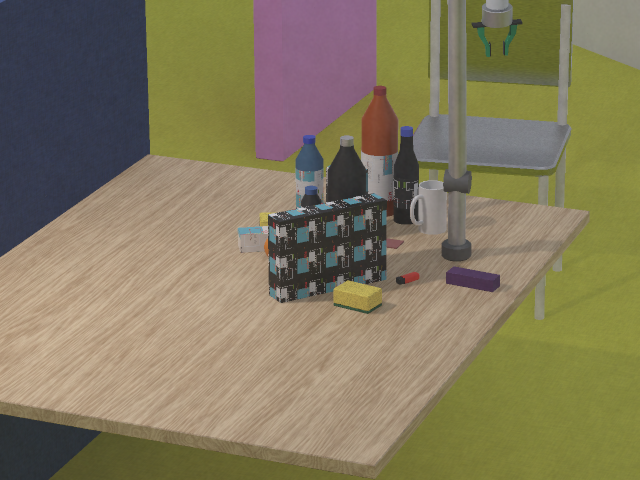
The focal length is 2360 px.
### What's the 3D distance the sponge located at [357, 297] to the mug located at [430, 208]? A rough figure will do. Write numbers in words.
Fifty centimetres

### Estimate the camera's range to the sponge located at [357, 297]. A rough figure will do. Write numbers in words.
Five hundred ten centimetres

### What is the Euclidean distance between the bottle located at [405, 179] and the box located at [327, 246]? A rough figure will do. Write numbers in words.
Forty-six centimetres

